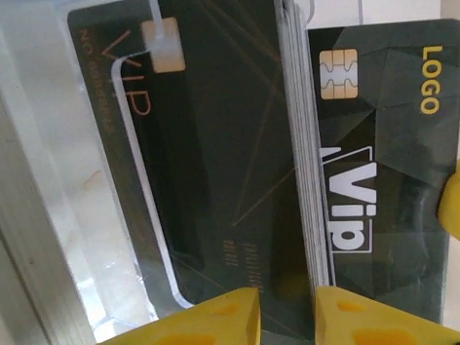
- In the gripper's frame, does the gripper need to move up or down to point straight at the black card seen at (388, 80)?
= up
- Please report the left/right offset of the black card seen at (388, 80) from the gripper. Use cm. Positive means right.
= +2.2
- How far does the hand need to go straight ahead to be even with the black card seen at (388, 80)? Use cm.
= 1.4
